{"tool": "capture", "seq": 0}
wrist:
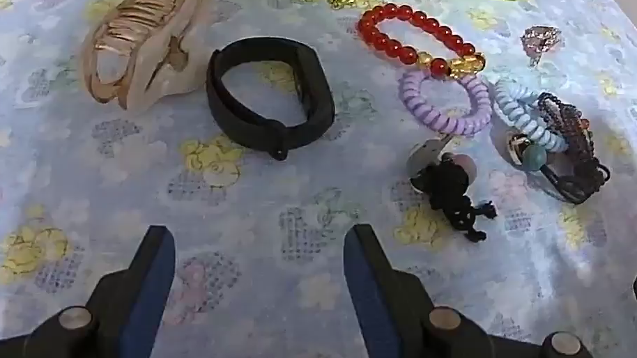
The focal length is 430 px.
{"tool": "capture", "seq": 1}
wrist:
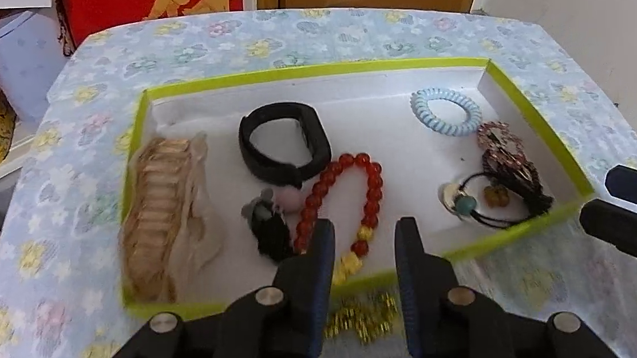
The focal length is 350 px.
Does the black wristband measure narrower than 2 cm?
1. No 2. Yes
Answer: 1.
